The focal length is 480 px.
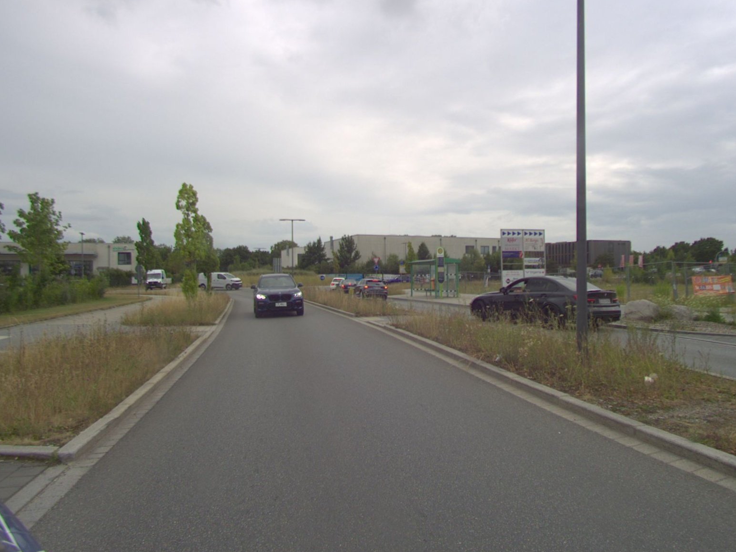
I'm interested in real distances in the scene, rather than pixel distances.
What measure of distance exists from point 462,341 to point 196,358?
5.06 metres

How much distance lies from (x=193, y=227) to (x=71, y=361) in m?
16.1

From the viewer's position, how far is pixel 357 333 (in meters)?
12.4

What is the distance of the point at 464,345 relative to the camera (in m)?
8.60

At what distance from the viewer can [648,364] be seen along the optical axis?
20.5ft

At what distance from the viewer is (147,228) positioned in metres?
49.8

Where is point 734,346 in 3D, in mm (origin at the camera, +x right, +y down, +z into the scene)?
(7674, 1426, 9874)

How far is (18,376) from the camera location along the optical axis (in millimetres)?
6859

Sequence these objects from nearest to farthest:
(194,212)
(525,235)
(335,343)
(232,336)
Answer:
(335,343) < (232,336) < (525,235) < (194,212)

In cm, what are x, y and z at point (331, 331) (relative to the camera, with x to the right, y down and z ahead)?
(-101, 148, 1322)

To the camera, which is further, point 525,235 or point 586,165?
point 525,235

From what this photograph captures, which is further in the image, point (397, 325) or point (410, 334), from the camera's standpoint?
point (397, 325)

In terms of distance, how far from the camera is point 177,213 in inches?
919

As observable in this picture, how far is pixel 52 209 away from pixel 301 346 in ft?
104

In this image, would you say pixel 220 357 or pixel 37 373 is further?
pixel 220 357

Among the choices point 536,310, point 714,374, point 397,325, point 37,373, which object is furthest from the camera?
point 397,325

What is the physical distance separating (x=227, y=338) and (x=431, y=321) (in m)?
5.30

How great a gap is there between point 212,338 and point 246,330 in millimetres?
1914

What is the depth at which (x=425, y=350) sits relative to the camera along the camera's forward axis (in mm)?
9114

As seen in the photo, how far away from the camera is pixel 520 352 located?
6695 mm

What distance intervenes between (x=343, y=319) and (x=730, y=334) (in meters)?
11.3

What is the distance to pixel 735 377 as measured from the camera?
223 inches

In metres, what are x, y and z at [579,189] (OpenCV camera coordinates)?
(2.98, -1.19, 6.68)
